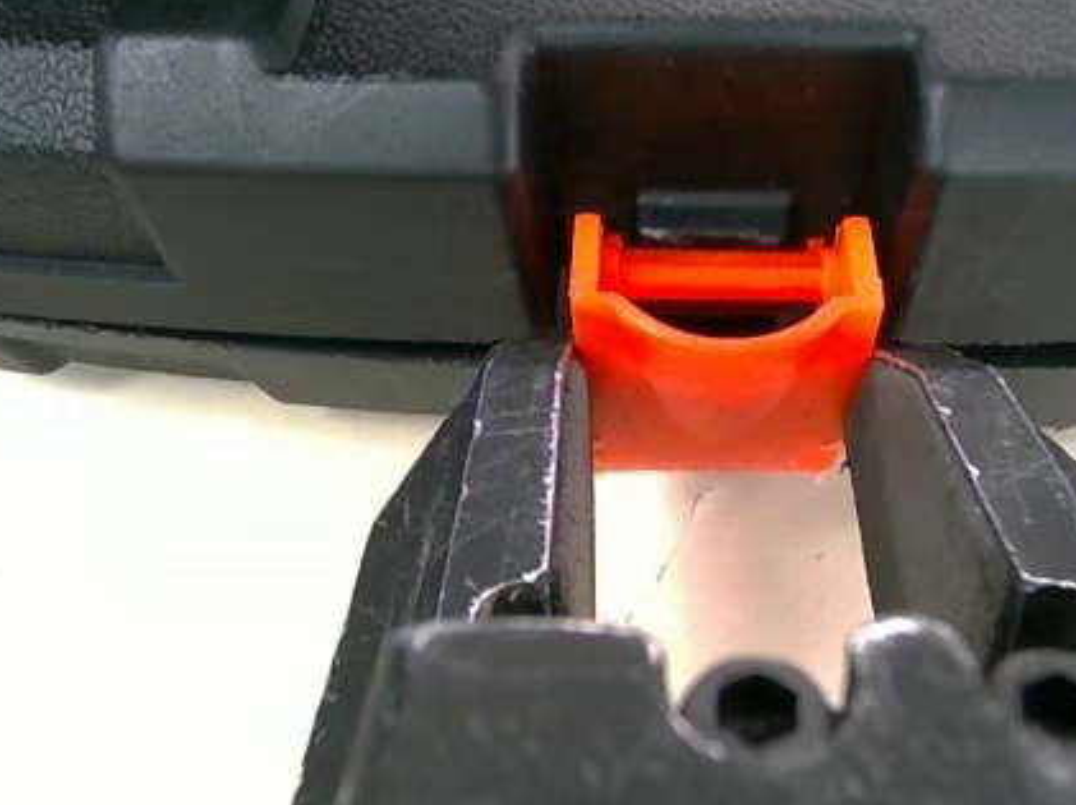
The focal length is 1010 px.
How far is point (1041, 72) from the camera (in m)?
0.085
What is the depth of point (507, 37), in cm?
8.9
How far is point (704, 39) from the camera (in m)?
0.088
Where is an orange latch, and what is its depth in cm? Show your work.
Location: (683, 399)
Opposite edges: (575, 342), (874, 345)
Size in pixels = √((874 − 575)² + (345 − 342)²) = 299 px
Physical size ≈ 2.8 cm
Depth = focal length × physical size / size in pixels = 1010 × 2.8 / 299 = 9.5 cm
